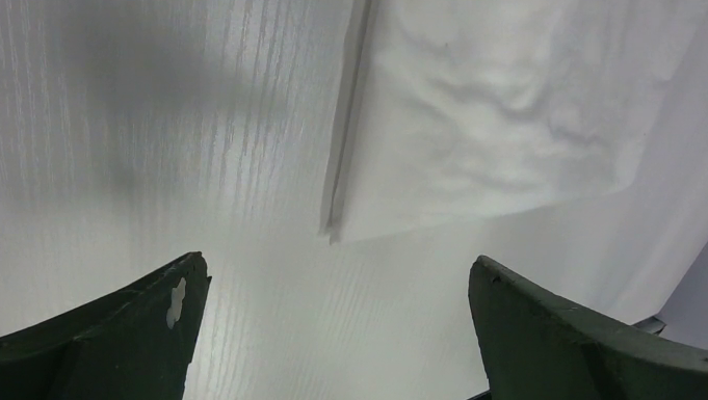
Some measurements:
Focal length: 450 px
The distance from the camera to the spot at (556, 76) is 26.0 cm.
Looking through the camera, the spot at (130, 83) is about 14.1 cm away.
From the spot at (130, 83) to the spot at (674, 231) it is 57.8 cm.
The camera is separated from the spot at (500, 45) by 22.3 cm.
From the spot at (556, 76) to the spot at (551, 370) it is 21.2 cm.
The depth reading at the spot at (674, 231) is 51.8 cm.
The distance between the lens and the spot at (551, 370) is 9.2 cm.
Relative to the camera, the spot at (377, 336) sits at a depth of 29.0 cm.
